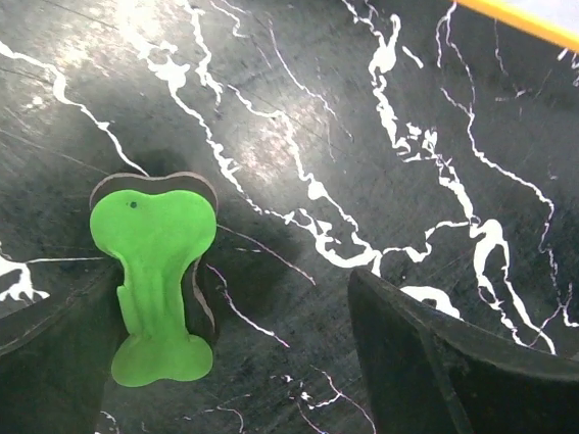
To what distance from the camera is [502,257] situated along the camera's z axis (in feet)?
0.723

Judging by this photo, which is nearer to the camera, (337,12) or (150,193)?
(150,193)

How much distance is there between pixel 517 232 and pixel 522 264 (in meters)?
0.018

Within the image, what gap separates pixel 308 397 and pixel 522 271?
0.396 feet

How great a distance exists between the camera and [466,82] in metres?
0.189

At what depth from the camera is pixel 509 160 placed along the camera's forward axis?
0.207m

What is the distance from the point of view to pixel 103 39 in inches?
5.36

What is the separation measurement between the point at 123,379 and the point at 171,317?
28mm

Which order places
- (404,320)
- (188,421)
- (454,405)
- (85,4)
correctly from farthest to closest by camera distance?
(188,421)
(85,4)
(404,320)
(454,405)

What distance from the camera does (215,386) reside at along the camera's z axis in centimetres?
18.1

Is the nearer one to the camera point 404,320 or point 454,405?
point 454,405

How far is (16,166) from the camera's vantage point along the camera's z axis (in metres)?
0.135

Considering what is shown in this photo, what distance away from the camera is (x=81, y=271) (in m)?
0.150

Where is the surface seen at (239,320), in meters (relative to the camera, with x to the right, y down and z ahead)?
(-0.021, 0.042, 0.178)

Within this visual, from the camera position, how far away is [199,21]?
14.6 centimetres

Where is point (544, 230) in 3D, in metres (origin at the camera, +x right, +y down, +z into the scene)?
(0.122, 0.007, 0.225)

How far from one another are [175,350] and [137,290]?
25mm

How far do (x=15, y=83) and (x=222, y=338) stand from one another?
0.118m

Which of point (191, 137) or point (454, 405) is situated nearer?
point (454, 405)

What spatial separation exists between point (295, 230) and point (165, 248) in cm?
6.5

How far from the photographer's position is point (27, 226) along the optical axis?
140 mm

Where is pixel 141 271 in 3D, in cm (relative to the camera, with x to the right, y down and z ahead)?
(-4.4, 1.6, 12.5)

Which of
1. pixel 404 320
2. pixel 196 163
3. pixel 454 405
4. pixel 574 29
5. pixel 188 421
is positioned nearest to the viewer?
pixel 454 405
